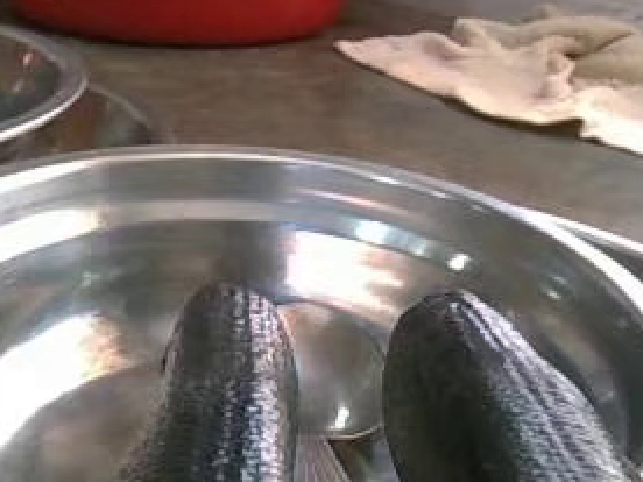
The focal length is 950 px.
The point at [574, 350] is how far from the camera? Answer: That's 0.180 m.
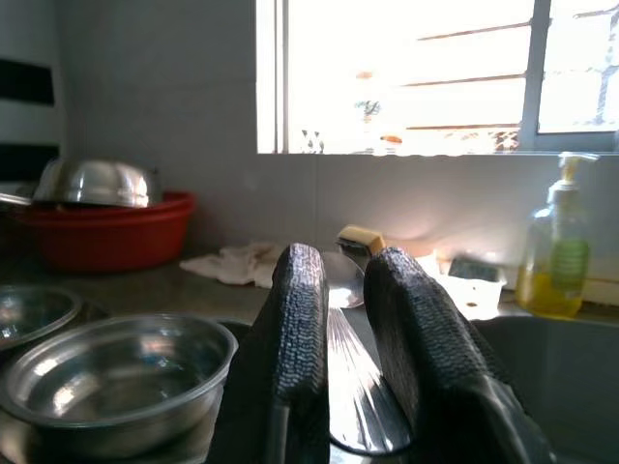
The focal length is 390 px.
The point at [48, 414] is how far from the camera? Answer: That's 0.244 m.
